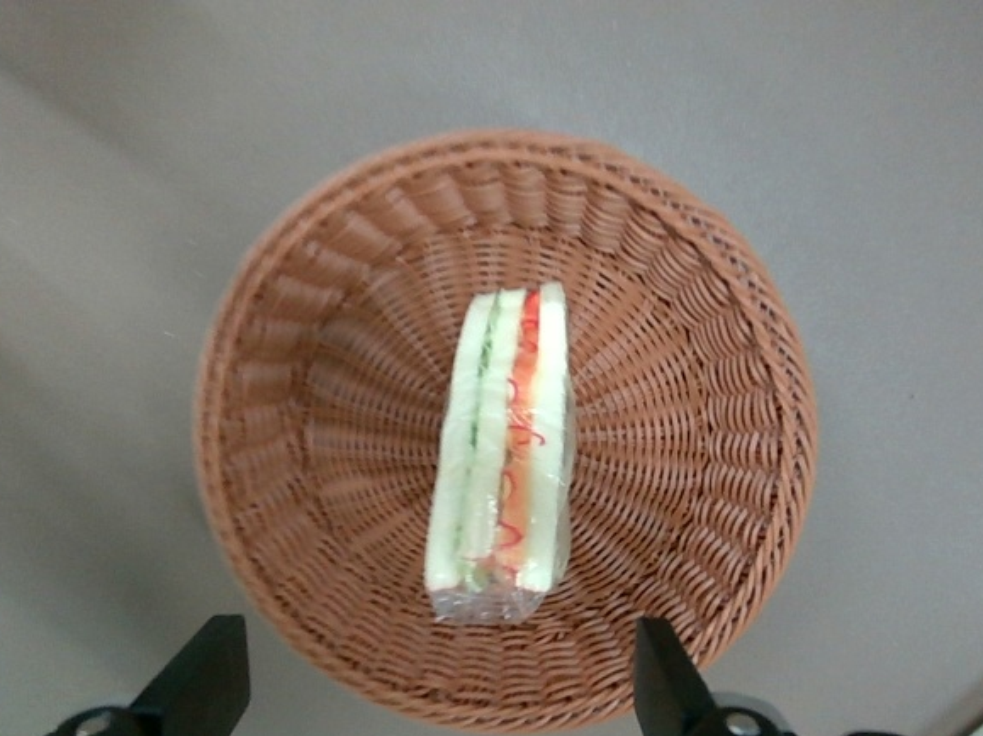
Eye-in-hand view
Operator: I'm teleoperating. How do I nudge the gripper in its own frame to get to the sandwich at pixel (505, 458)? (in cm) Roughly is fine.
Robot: Right: 2 centimetres, up: 2 centimetres and forward: 10 centimetres
